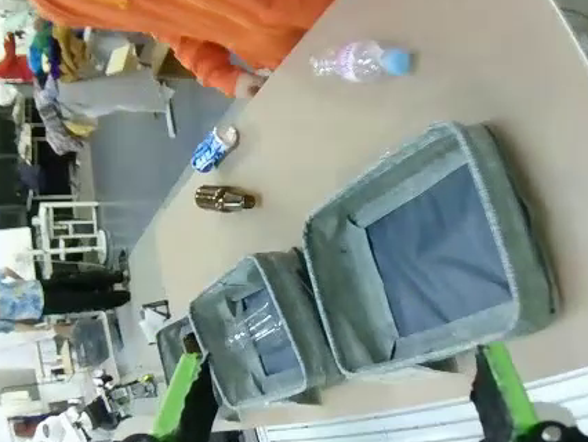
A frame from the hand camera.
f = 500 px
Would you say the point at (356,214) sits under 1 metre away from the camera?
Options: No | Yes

Yes

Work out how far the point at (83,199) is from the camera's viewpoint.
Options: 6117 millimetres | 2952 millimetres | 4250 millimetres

6117 millimetres

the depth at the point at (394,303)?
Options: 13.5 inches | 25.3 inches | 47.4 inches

25.3 inches

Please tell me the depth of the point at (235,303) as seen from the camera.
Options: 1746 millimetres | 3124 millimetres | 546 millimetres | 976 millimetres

976 millimetres

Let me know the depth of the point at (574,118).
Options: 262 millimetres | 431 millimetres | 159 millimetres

431 millimetres

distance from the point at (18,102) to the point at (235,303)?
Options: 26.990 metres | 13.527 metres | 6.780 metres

6.780 metres

